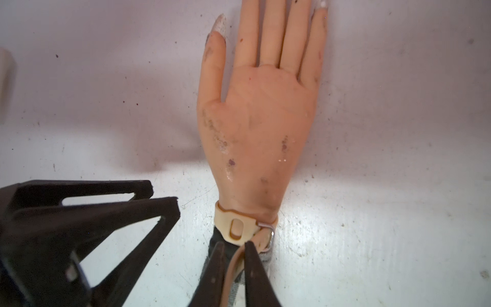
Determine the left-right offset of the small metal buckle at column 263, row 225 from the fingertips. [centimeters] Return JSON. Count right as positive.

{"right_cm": 1.7}

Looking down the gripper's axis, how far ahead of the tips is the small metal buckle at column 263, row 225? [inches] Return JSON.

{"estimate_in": 1.1}

